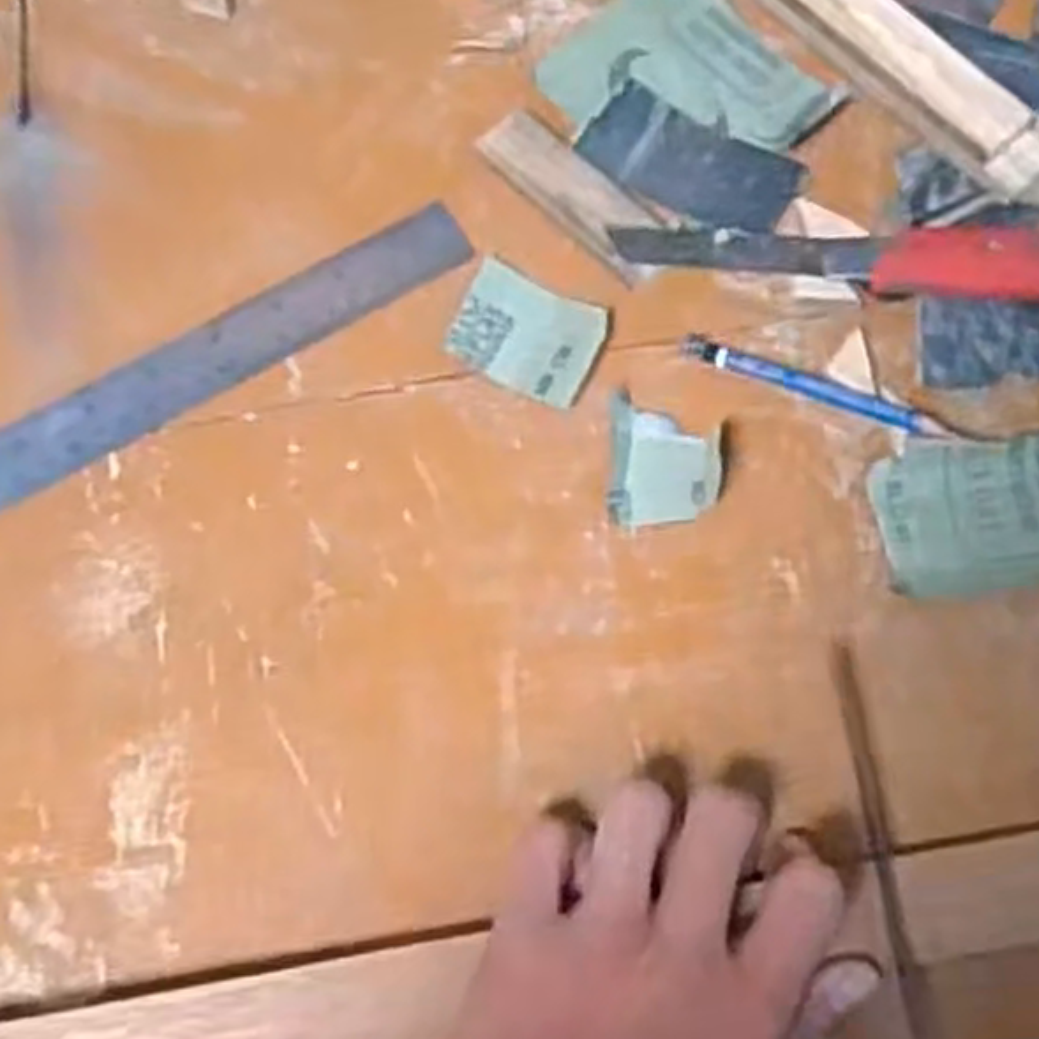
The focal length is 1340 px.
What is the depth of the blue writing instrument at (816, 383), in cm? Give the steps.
Edges: (684, 342), (950, 435)
Physical size ≈ 10.1 cm
Size in the image = √((950 − 684)² + (435 − 342)²) = 282 px
Depth = focal length × physical size ÷ size in the image = 1340 × 10.1 ÷ 282 = 48.0 cm
